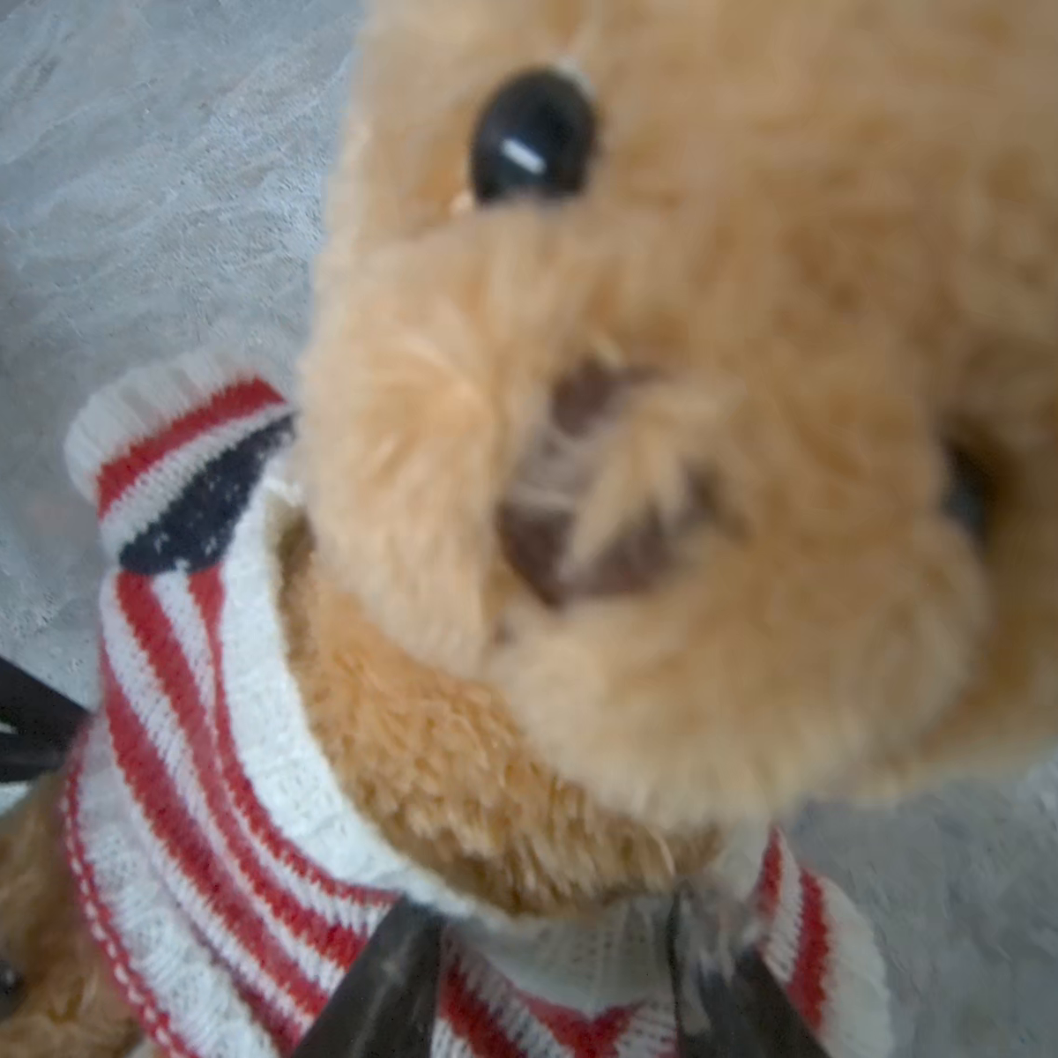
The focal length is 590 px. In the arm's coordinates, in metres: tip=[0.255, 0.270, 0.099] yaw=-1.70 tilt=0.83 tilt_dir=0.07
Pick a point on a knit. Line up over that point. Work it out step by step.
Knit: at (242, 879)
Where the gripper would land: (536, 911)
Offset right in the image ~ -0.049 m
Offset up in the image ~ 0.004 m
Image right, in the arm's axes = (cos(yaw), sin(yaw)) = (cos(-1.70), sin(-1.70)) = (-0.129, -0.992)
Image up, in the arm's axes = (-sin(yaw), cos(yaw)) = (0.992, -0.129)
Move = offset right * image right + offset up * image up = -0.049 * (-0.129, -0.992) + 0.004 * (0.992, -0.129) = (0.010, 0.048) m
Goal = tip + move = (0.255, 0.270) + (0.010, 0.048) = (0.265, 0.318) m
Length of the move = sqrt(0.010**2 + 0.048**2) = 0.049 m
Lined up already (within 0.02 m)? 0.049 >= 0.02, so no
